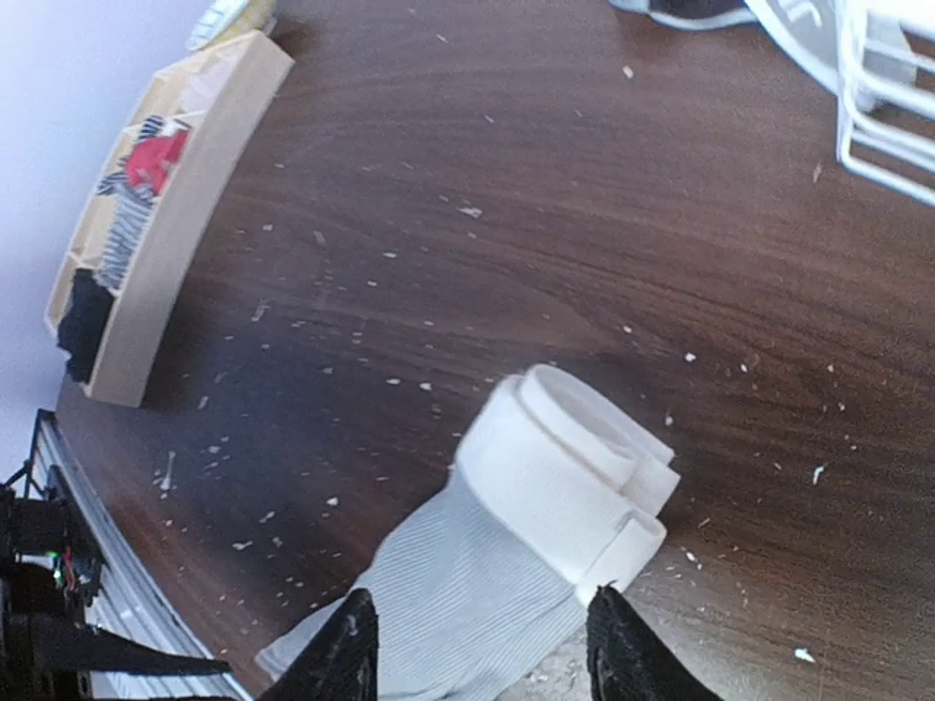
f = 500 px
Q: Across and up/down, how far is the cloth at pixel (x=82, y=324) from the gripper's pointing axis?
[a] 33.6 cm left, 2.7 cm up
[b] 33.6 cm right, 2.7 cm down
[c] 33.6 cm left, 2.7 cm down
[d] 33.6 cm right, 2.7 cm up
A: c
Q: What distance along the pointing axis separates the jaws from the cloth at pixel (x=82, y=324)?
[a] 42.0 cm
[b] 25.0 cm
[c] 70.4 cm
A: b
